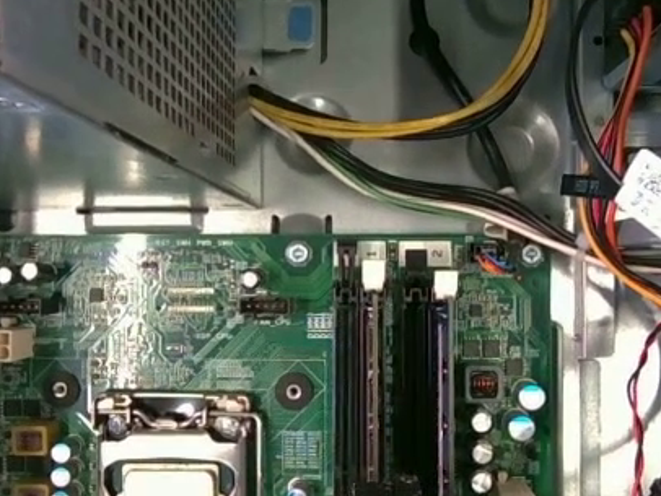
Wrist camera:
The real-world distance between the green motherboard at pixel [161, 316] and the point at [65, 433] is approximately 48 millimeters.
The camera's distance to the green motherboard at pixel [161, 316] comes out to 206 millimeters.
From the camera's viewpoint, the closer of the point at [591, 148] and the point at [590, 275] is the point at [591, 148].
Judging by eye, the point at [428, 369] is 189 millimeters from the camera.
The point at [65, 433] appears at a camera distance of 206 millimeters.
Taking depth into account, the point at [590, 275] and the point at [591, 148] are 77 millimeters apart.
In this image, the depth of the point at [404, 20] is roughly 214 millimeters.
